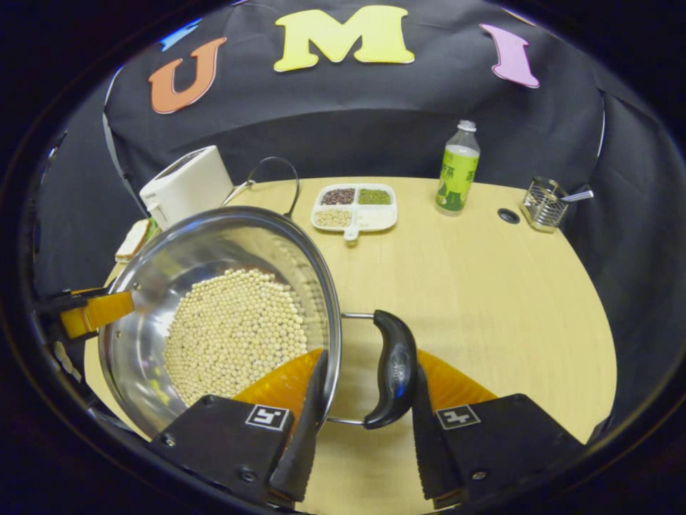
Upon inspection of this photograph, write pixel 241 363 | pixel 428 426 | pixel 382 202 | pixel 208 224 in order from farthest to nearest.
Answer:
pixel 382 202 → pixel 208 224 → pixel 241 363 → pixel 428 426

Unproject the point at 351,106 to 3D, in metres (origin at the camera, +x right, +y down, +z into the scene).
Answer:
(0.012, -0.433, 0.457)

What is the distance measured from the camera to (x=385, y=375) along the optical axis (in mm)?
98

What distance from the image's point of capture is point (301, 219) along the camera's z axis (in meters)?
0.448

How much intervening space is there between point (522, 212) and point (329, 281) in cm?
54.1

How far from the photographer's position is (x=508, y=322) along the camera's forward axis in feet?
0.829

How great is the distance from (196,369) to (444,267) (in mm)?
365

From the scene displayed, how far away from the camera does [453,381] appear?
8.4 cm

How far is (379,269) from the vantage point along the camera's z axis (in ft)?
1.150

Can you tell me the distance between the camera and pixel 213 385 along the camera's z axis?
147 millimetres

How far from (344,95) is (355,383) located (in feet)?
2.164

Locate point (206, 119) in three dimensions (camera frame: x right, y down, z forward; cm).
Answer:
(-40.3, -44.7, 44.7)

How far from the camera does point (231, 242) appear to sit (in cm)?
20.8

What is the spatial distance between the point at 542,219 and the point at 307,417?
0.550 metres

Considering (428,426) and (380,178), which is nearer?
(428,426)

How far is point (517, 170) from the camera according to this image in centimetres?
52.6

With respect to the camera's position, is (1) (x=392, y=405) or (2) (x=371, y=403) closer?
(1) (x=392, y=405)

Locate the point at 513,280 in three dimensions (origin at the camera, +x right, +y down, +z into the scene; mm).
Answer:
(282, 41, 301)

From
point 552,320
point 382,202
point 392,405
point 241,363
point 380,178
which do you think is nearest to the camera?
point 392,405

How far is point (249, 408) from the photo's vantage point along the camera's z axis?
0.205 ft

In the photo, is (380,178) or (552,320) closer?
(552,320)

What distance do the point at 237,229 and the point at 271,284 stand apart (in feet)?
0.224

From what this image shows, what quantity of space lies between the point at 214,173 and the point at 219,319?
442 millimetres
